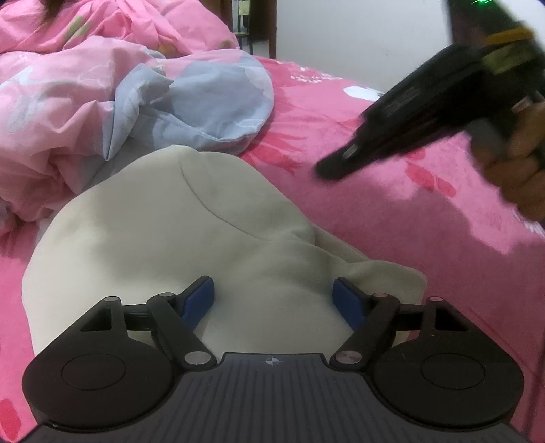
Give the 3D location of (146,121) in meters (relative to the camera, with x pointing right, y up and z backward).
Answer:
(-0.132, 0.105, -0.222)

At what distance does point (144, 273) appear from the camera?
14.9 cm

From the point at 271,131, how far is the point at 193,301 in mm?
294

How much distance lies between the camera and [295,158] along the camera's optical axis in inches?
12.01

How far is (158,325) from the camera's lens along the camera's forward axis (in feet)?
0.248

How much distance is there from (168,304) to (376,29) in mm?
1459

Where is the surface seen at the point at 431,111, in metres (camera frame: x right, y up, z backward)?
(0.086, 0.062, -0.110)

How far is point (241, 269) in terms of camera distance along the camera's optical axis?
0.165 meters

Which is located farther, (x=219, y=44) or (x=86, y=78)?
(x=219, y=44)

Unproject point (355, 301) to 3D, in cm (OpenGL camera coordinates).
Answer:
(3.7, -3.6, -11.0)

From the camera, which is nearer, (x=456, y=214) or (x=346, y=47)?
(x=456, y=214)

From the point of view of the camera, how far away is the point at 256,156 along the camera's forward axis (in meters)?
0.305

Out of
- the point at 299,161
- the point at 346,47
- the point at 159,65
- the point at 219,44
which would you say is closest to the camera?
the point at 159,65

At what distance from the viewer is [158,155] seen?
211 mm

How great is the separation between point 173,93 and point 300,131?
188 mm

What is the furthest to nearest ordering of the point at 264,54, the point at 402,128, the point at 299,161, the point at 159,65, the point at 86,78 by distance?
the point at 264,54, the point at 299,161, the point at 159,65, the point at 86,78, the point at 402,128

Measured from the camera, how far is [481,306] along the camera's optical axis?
16.5 cm

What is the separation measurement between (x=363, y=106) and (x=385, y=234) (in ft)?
1.042

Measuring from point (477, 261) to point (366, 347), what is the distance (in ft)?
0.732

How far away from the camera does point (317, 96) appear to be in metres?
0.450

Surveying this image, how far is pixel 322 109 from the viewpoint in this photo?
1.343ft

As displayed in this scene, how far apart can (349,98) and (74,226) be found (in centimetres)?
49.8

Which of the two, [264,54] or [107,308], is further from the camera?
[264,54]
